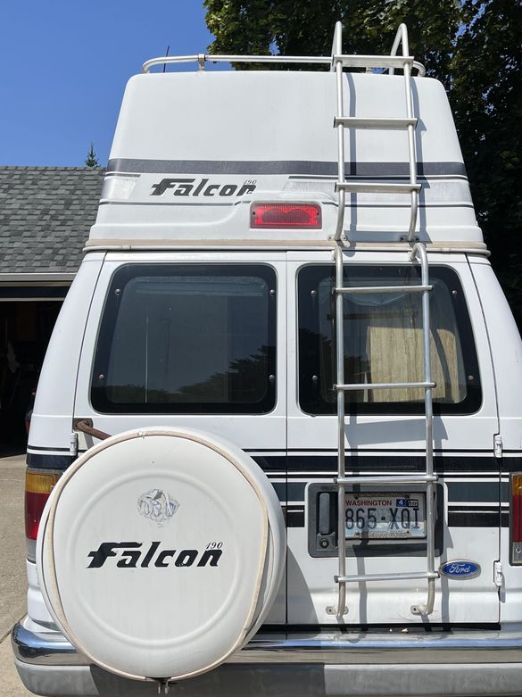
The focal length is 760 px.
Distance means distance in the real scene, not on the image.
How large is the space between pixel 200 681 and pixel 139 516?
0.71 metres

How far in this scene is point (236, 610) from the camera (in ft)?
9.19

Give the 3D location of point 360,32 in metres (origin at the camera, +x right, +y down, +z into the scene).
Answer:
(1.09, -3.43, 8.21)

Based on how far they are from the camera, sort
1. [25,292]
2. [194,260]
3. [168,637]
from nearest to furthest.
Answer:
[168,637], [194,260], [25,292]

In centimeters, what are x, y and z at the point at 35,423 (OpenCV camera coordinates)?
(-93, 31, 320)

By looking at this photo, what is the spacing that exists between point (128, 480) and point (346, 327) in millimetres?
1113

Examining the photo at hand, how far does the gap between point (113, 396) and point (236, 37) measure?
753 centimetres

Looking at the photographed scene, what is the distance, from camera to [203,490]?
111 inches

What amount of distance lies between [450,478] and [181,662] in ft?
4.16

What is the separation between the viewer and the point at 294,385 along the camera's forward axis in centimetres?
321

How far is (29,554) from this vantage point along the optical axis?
10.7 feet

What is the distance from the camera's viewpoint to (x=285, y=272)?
10.8 ft

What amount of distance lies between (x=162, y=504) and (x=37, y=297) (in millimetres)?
8822

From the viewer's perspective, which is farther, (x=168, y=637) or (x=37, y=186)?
(x=37, y=186)

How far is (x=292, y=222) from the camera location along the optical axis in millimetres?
3335

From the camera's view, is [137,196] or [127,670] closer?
[127,670]

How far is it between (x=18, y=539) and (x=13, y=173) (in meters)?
8.09

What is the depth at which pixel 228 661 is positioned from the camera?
2952 millimetres

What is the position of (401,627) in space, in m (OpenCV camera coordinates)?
(0.58, 1.14, 3.12)

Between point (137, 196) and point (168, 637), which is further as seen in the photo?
point (137, 196)

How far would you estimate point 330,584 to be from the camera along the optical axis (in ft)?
10.3

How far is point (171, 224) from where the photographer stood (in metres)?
3.36

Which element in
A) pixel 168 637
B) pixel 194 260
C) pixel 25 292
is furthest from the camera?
pixel 25 292
